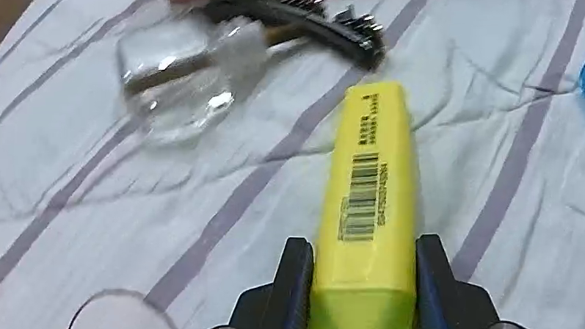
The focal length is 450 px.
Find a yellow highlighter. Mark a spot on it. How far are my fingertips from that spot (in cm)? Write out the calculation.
Where the fingertips would meet: at (354, 252), depth ~ 13.1 cm
Yellow highlighter: at (364, 275), depth ~ 10.2 cm
Ahead = object depth - fingertip depth = 10.2 - 13.1 = -2.9 cm
Right of the fingertips ~ 0.2 cm
Down from the fingertips ~ -0.2 cm
Total distance = sqrt(ahead**2 + right**2 + down**2) = sqrt((-2.9)**2 + 0.2**2 + (-0.2)**2) = 2.9 cm
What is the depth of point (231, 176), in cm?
14.2
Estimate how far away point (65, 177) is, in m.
0.143
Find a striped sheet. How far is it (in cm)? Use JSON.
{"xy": [74, 239], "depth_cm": 12.7}
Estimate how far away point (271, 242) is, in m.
0.127
